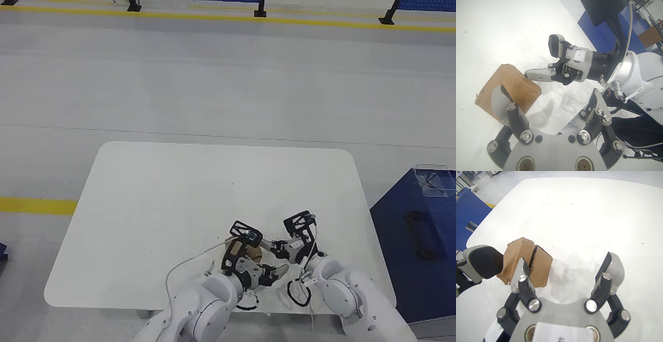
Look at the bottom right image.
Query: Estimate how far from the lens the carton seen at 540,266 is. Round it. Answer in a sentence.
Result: The camera is 0.15 m from the carton seen at 540,266.
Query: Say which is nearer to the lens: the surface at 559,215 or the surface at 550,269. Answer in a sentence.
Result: The surface at 550,269 is nearer the lens.
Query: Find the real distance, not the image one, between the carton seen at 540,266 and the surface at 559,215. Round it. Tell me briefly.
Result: 0.22 m or so.
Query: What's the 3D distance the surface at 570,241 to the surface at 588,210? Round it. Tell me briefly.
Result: Roughly 0.13 m.
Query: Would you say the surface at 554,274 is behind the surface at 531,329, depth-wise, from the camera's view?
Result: yes
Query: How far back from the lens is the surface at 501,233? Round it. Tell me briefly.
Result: Roughly 0.34 m.
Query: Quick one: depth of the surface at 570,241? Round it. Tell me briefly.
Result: 0.24 m or so.
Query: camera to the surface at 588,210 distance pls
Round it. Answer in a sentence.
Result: It's roughly 0.27 m from the lens.
